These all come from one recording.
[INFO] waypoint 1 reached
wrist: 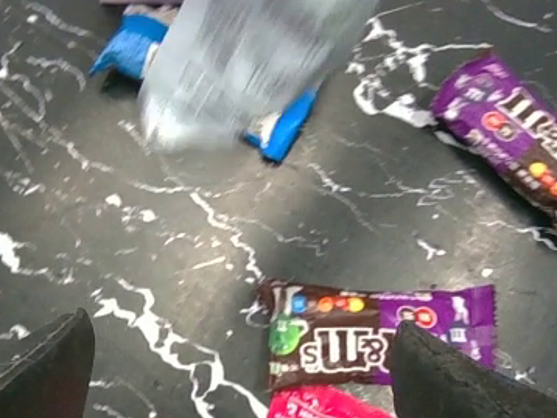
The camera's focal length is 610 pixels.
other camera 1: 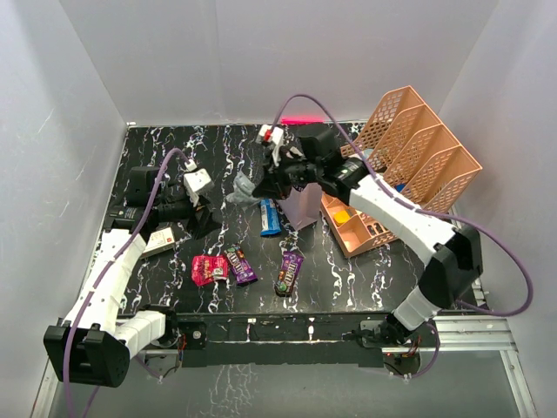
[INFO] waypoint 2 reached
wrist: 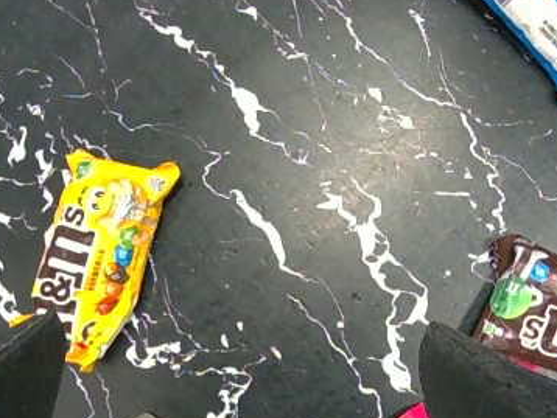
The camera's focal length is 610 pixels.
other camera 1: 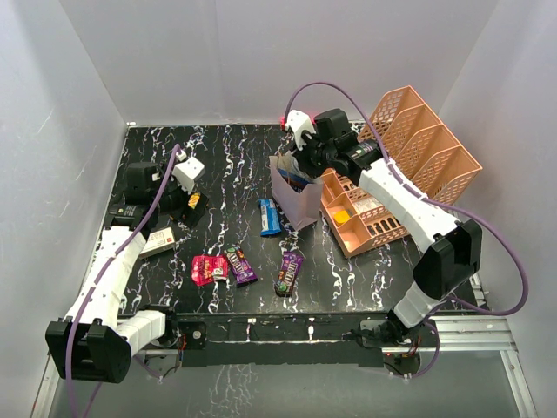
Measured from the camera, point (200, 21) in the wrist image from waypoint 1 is 5 inches away.
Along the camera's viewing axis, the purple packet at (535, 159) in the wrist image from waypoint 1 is 14 inches out.
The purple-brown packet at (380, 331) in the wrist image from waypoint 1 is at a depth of 13 inches.
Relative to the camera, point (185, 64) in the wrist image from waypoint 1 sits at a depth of 5 inches.
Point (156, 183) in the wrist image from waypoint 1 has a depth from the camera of 14 inches.
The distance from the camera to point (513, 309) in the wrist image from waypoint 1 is 14 inches.
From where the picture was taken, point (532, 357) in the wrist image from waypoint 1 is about 13 inches away.
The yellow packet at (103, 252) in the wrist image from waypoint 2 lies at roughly 12 inches from the camera.
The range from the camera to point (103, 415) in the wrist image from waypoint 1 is 13 inches.
